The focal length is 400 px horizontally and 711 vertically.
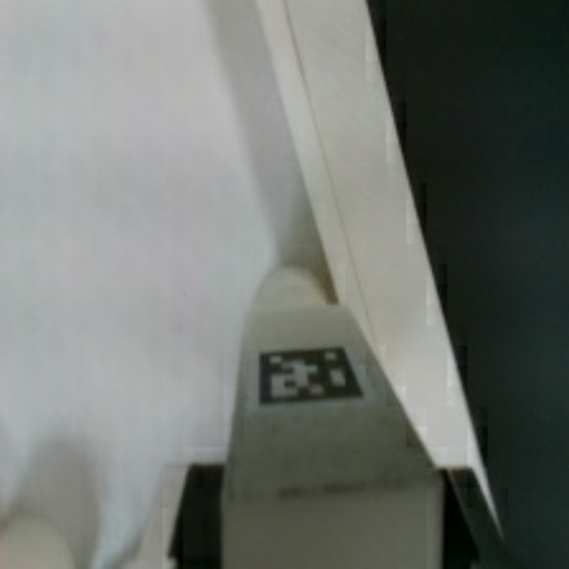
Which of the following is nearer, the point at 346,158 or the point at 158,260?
the point at 346,158

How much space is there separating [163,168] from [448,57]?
10.3cm

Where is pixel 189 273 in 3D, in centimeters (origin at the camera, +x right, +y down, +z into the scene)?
(-3.6, -0.1, 14.6)

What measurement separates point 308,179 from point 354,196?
1.4 centimetres

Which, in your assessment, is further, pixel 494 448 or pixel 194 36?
pixel 494 448

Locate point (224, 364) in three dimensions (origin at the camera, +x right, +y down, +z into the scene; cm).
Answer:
(-2.4, 1.8, 15.1)

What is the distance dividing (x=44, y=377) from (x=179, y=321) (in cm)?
5.1

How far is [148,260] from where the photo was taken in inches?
5.72

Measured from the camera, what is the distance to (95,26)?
0.135 metres

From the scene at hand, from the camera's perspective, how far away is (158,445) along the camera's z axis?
0.154 meters

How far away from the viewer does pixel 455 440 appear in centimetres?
13.1

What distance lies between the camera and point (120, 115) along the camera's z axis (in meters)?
0.139

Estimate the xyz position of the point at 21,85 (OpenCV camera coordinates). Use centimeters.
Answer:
(-9.1, -3.7, 13.6)

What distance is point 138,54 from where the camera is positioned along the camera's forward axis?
137mm

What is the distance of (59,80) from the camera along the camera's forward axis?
0.448 feet

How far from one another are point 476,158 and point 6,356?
17.7 cm

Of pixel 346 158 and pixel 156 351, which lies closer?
pixel 346 158

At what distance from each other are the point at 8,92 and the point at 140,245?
2.04 inches

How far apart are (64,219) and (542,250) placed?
0.175 metres

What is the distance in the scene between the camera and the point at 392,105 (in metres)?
0.143

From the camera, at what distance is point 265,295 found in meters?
0.144
